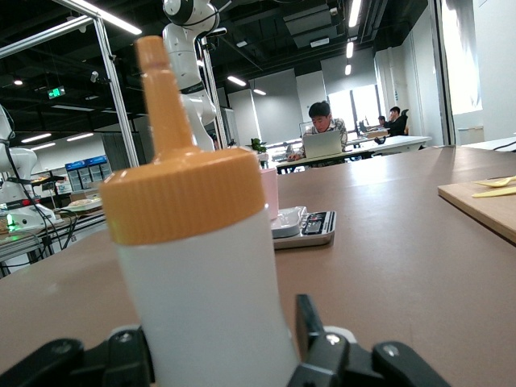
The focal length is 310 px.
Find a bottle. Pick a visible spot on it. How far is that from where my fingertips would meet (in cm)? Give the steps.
Where the fingertips would meet: at (239, 308), depth ≈ 16.4 cm
Bottle: at (206, 275), depth ≈ 9.1 cm
Forward = object depth - fingertip depth = 9.1 - 16.4 = -7.3 cm
Right of the fingertips ≈ -0.5 cm
Down from the fingertips ≈ -3.6 cm
Total distance = √(forward² + right² + down²) = √((-7.3)² + (-0.5)² + (-3.6)²) = 8.2 cm
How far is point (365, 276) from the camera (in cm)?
34.0
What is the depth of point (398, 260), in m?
0.366
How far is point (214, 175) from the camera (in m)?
0.083
